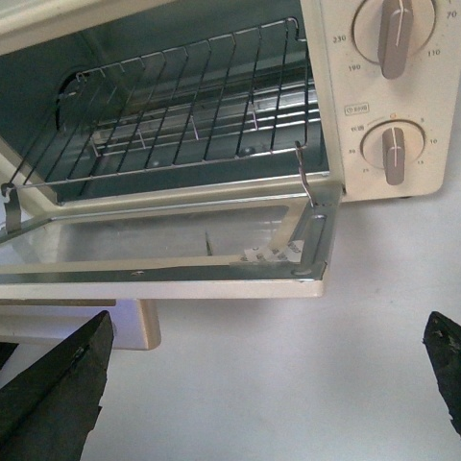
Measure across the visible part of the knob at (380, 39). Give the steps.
Actual size ~ 3.3 cm
Edges: (354, 39), (427, 39)
Size in pixels = 427 - 354 = 73 px
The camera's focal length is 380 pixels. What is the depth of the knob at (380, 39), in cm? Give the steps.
Distance = focal length * actual size / size in pixels = 380 * 3.3 / 73 = 17.2 cm
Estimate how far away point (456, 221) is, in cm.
27.5
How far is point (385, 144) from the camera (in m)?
0.223
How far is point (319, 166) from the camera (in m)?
0.278
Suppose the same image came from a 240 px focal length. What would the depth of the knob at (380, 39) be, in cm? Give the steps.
Distance = focal length * actual size / size in pixels = 240 * 3.3 / 73 = 10.8 cm
